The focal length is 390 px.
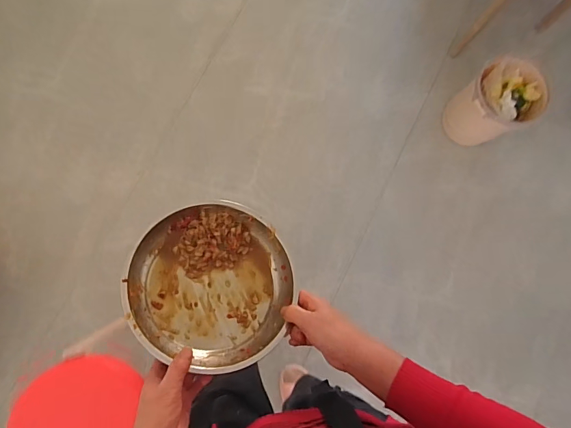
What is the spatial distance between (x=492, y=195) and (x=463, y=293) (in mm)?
374

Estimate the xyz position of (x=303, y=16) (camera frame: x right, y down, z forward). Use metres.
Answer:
(0.067, -0.741, 1.457)

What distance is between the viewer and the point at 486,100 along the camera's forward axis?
1.234 m

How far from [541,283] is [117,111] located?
63.89 inches

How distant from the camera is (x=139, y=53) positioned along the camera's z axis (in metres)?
1.377

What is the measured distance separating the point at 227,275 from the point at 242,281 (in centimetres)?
2.3

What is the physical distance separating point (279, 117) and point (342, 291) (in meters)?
0.637

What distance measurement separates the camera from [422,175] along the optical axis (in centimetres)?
140.7

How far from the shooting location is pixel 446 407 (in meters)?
0.406

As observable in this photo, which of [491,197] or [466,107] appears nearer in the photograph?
[466,107]

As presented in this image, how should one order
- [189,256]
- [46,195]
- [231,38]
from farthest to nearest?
[231,38], [46,195], [189,256]

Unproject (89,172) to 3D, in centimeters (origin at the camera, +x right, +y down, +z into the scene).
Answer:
(-67.4, -14.3, 129.6)

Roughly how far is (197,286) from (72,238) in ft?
3.120

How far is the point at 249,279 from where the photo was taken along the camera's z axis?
558 mm

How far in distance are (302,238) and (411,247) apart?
0.382 meters

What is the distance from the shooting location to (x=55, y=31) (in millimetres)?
1356

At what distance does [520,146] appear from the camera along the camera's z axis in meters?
1.462

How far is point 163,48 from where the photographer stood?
1385 mm

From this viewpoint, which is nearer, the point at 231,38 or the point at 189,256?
the point at 189,256

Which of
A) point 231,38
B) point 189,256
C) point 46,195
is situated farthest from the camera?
point 231,38

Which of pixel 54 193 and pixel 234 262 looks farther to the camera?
pixel 54 193

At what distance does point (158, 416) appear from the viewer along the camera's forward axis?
41.5 centimetres

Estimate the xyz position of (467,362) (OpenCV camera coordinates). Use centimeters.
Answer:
(61.6, 50.6, 136.0)
